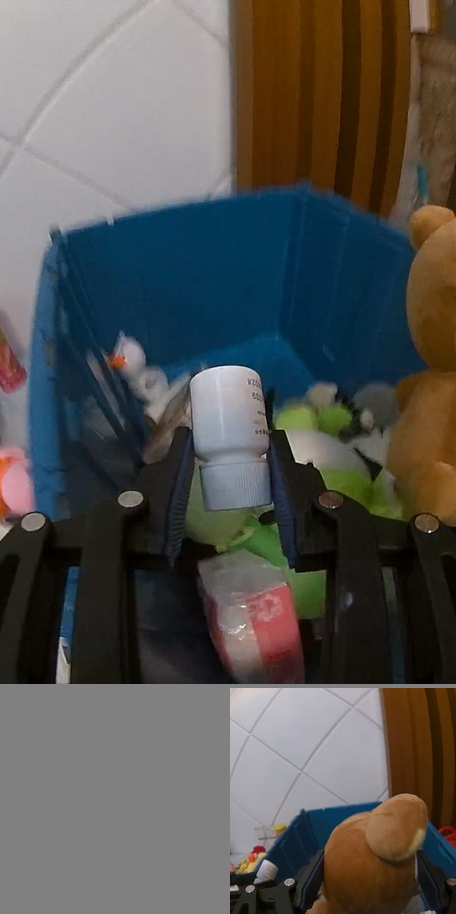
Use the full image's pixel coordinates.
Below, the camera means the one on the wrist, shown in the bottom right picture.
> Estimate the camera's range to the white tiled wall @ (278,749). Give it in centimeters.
about 70.8 cm
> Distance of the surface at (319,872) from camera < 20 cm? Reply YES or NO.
YES
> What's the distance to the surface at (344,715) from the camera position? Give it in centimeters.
about 66.2 cm
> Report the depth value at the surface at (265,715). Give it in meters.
about 0.647 m
